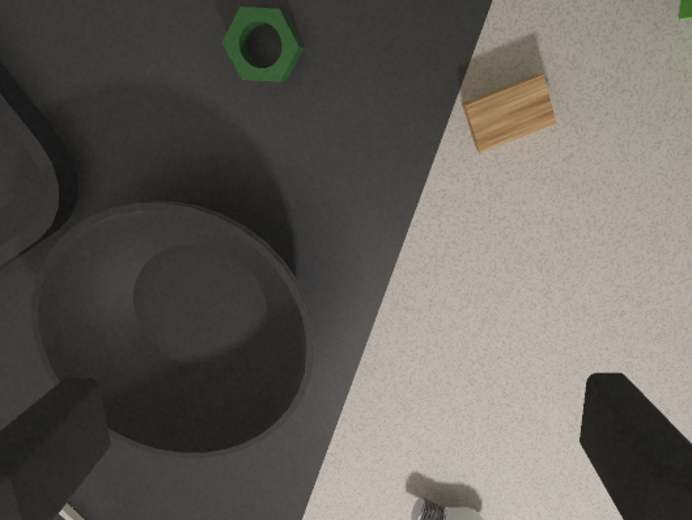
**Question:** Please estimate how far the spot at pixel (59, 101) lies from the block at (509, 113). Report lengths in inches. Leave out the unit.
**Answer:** 7.4

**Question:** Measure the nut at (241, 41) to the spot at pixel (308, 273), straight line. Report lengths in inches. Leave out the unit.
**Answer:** 4.0

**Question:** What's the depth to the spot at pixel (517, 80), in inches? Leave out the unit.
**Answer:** 9.1

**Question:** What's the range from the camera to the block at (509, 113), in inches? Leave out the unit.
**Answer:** 8.7

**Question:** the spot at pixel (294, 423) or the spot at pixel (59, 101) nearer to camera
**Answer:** spot at pixel (59, 101)

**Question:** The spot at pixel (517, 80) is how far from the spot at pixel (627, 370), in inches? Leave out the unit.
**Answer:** 5.9

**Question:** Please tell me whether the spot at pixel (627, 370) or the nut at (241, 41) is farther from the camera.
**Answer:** spot at pixel (627, 370)

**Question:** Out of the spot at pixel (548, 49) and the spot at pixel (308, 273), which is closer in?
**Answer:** spot at pixel (548, 49)

